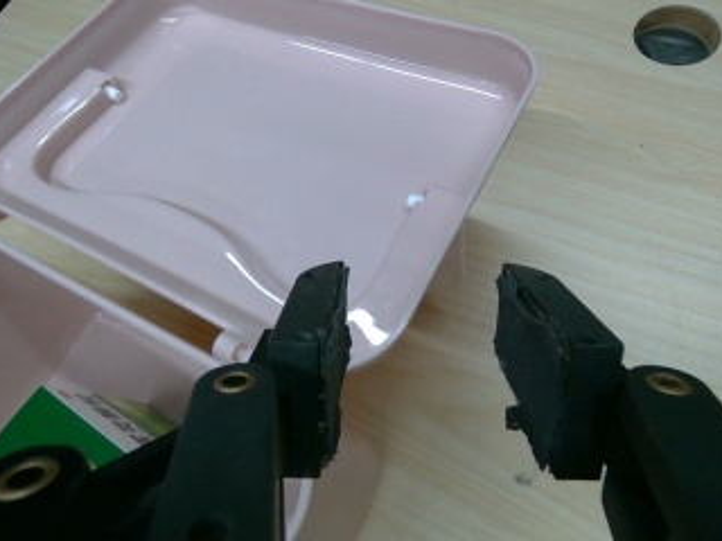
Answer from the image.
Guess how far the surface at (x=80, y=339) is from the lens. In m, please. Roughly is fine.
In this image, the depth of the surface at (x=80, y=339) is roughly 0.30 meters.

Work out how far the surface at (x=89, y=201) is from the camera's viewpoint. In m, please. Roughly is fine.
From the viewpoint of this photo, the surface at (x=89, y=201) is 0.21 meters away.

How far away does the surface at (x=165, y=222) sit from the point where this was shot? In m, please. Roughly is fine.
The camera sees the surface at (x=165, y=222) at a depth of 0.20 meters.

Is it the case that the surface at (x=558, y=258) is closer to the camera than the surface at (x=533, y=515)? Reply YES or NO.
NO.

